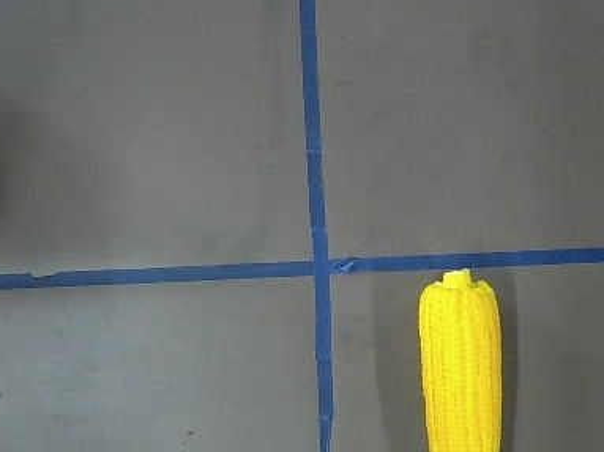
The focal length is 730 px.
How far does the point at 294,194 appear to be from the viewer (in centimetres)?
48.2

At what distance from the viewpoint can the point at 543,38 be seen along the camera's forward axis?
470 millimetres

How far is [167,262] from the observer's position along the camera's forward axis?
48.9 centimetres

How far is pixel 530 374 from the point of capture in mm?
480

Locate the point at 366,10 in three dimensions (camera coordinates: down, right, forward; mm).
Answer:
(-137, 42, 475)

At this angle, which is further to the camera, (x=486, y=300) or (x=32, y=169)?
(x=32, y=169)

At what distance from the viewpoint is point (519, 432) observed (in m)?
0.48

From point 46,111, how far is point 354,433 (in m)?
0.29

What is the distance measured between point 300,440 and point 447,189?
0.640ft

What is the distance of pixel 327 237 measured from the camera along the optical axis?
0.48 m

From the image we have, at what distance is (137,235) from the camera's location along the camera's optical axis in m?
0.49

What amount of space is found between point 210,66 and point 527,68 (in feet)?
0.67

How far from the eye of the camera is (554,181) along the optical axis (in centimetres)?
47.4

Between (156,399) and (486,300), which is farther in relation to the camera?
(156,399)

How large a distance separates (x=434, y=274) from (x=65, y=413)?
264mm

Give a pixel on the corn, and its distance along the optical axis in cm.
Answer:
(462,408), 44.1 cm

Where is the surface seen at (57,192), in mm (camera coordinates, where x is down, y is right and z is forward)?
(-21, -158, 490)
